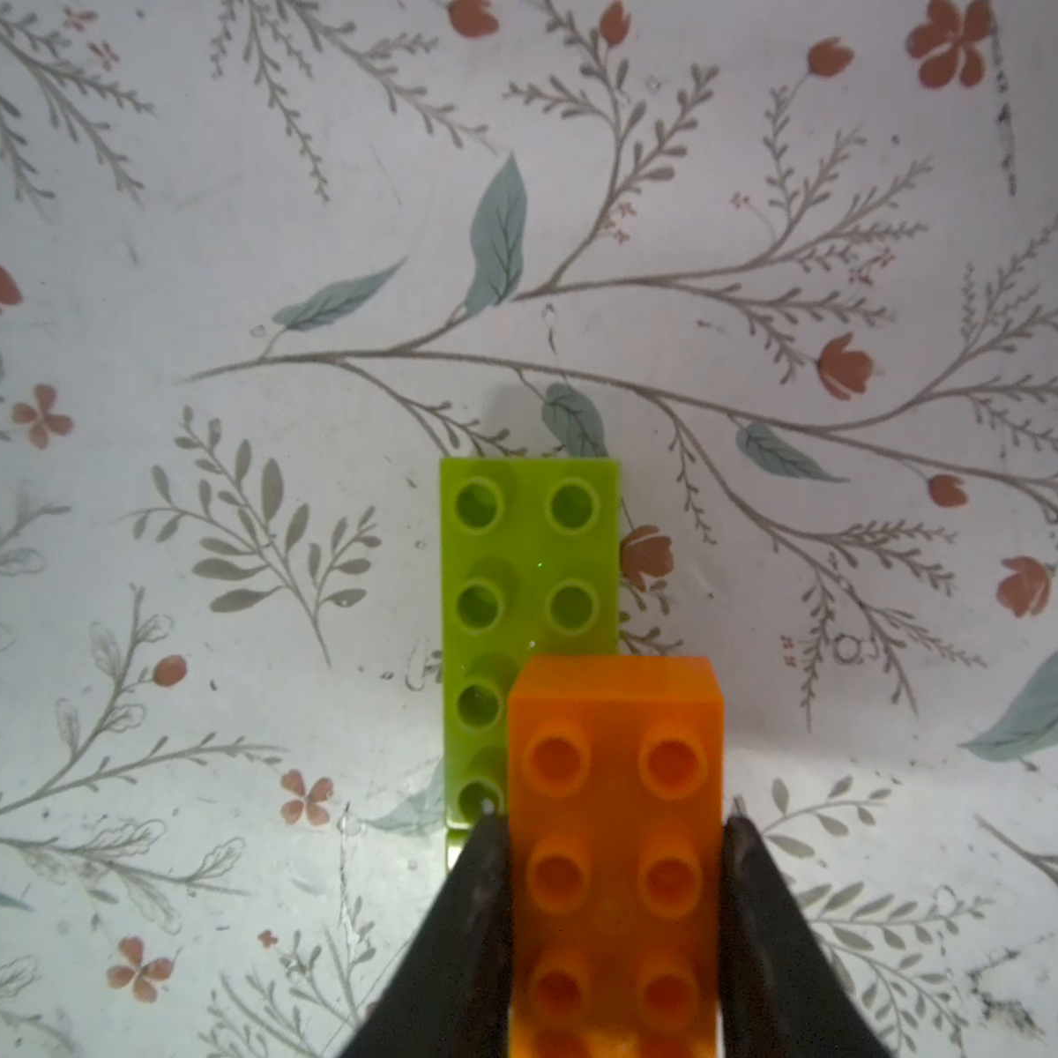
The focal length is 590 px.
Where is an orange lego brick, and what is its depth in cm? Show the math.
Pixel: (614, 773)
Edges: (512, 855), (718, 859)
Apparent size = √((718 - 512)² + (859 - 855)²) = 206 px
Real size ≈ 2.9 cm
Depth = focal length × real size / apparent size = 590 × 2.9 / 206 = 8.3 cm
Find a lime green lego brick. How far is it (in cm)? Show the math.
Pixel: (531, 570)
Edges: (443, 644), (616, 644)
Apparent size = 616 - 443 = 173 px
Real size ≈ 3.0 cm
Depth = focal length × real size / apparent size = 590 × 3.0 / 173 = 10.2 cm
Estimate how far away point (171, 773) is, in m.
0.130
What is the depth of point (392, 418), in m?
0.123
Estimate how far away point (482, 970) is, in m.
0.072
